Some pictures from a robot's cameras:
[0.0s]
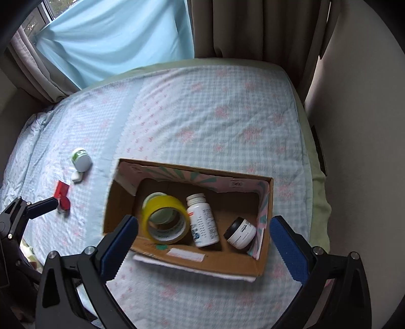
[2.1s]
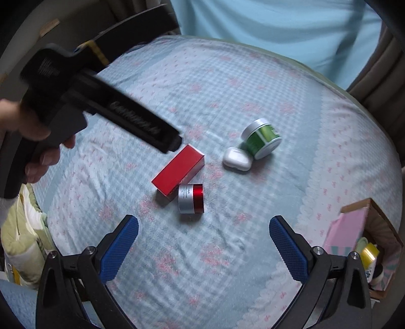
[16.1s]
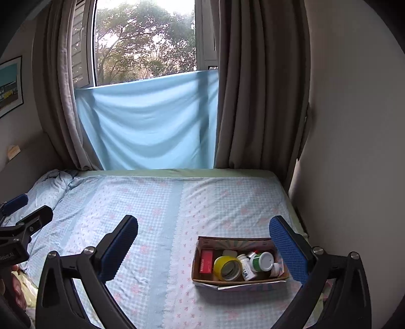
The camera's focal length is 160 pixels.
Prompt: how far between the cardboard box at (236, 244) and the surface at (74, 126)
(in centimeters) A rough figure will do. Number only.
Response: 129

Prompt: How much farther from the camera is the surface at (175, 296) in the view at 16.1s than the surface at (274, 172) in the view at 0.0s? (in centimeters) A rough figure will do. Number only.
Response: 8

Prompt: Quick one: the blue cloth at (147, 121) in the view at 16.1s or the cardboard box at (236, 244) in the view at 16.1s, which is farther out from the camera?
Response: blue cloth

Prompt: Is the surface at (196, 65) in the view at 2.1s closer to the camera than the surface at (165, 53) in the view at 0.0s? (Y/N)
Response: Y

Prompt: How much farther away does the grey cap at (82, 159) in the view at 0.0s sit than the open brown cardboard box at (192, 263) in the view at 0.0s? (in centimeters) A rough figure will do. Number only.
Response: 18

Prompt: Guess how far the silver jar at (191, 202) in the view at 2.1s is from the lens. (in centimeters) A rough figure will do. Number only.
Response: 25

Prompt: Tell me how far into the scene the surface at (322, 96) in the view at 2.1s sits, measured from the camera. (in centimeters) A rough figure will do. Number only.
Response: 36

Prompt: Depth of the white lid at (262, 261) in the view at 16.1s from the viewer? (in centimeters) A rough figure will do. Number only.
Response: 42

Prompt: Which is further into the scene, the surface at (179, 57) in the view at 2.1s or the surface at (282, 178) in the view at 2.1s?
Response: surface at (179, 57) in the view at 2.1s

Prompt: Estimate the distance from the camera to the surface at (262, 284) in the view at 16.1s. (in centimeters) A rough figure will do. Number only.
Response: 37

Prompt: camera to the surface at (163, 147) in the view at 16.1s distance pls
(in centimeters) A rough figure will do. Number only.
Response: 119

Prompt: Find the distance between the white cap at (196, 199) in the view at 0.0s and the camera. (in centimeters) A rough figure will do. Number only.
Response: 31

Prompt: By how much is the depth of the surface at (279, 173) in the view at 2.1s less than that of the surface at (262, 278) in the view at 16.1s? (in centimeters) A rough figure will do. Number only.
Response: 14

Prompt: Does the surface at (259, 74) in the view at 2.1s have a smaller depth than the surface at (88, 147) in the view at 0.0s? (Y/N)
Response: Y

